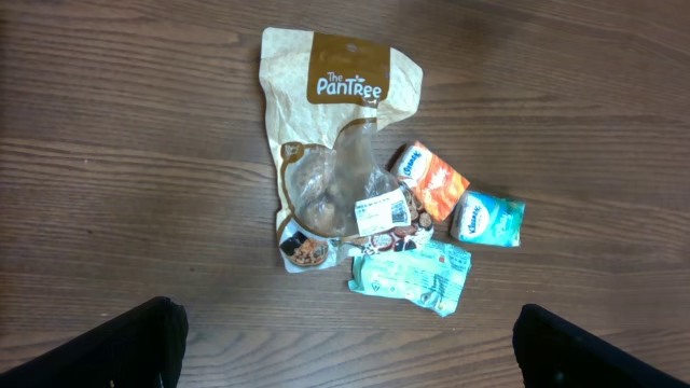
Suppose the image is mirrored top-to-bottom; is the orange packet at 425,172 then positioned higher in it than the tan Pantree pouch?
yes
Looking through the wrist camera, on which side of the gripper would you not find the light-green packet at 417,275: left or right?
left
